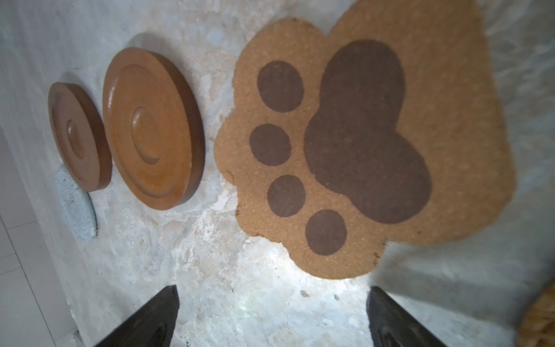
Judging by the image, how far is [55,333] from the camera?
56.3 centimetres

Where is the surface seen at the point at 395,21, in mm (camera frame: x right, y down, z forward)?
(45, -54, 69)

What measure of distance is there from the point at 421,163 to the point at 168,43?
0.154 metres

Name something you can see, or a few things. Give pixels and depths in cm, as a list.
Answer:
- paw mat (360,135): 7.9 cm

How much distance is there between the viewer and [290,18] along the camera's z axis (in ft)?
0.279

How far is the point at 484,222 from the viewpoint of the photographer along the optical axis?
0.070 meters

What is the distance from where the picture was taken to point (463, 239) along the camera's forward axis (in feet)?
0.248

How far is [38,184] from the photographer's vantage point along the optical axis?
37.6 centimetres

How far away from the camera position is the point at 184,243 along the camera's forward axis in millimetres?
176

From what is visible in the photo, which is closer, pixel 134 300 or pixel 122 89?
pixel 122 89

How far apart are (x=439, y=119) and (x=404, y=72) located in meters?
0.019

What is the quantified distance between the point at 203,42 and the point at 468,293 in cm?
17.2

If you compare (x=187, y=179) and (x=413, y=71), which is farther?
(x=187, y=179)

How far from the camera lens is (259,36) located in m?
0.092

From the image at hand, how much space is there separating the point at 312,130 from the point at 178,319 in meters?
0.242

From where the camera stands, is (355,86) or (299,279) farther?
(299,279)

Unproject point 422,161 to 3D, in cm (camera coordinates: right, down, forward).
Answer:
(5.7, -0.9, 7.2)

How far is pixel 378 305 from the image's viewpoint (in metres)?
0.081
